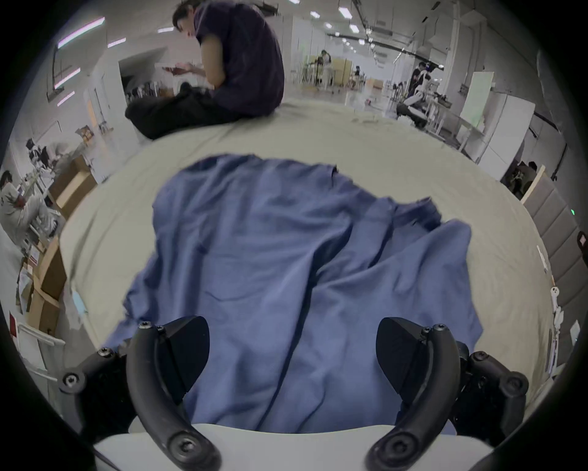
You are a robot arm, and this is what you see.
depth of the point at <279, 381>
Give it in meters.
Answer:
About 0.102 meters.
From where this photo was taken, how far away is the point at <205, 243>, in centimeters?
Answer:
Depth: 16.6 centimeters.
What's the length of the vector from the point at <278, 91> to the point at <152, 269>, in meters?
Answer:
Approximately 0.648 meters.
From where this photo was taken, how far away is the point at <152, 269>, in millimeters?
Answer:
134 millimeters, roughly.
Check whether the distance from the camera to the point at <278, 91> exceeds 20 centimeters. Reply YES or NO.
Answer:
YES
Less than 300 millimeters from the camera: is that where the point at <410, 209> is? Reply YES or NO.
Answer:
YES
